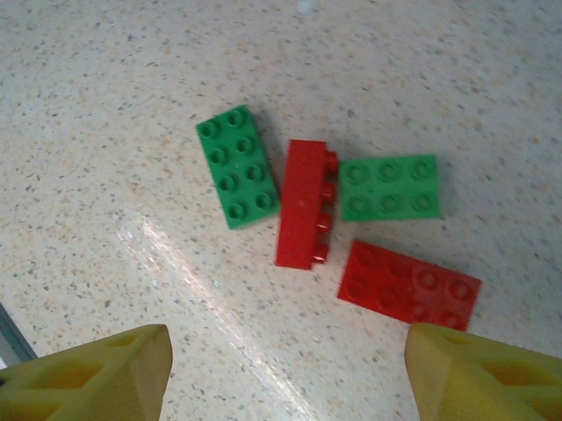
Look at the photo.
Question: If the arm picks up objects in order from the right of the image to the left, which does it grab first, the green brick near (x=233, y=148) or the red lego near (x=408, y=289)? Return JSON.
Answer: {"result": "the red lego"}

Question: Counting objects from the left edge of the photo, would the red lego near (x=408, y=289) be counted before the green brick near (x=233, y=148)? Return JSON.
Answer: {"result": "no"}

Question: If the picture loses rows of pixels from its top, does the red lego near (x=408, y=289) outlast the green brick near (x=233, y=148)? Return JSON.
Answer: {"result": "yes"}

